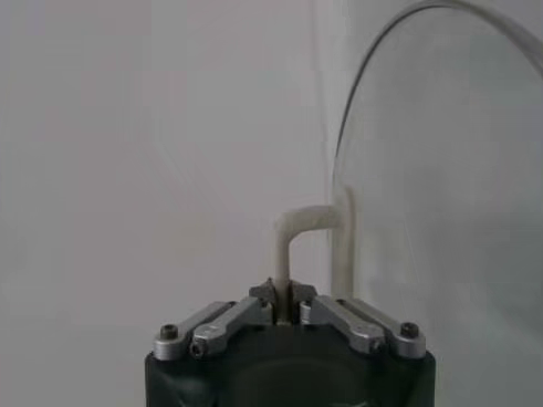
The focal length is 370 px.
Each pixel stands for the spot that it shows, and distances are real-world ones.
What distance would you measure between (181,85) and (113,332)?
1.149ft

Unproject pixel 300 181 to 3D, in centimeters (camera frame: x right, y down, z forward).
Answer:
(4.0, -3.0, 51.2)

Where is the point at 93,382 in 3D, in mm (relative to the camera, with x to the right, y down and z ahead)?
(-244, 244, 483)

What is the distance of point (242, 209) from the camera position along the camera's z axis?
50.4 cm

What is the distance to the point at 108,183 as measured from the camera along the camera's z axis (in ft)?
1.600

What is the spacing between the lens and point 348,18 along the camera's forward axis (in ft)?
1.404

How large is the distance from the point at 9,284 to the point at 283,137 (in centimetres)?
42.2

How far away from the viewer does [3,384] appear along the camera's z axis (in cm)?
47.1

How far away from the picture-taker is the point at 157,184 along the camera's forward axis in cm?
49.4

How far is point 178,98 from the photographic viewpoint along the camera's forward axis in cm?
49.9

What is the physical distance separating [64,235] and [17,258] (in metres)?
0.070

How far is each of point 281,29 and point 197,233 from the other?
30.8cm

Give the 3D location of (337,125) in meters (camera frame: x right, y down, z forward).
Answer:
(0.089, -0.105, 0.497)

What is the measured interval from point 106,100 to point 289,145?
0.257 m

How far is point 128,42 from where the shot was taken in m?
0.494

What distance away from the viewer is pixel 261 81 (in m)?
0.508

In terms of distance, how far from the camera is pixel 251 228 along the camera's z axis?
0.505 m

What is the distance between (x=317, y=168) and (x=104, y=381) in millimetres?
415
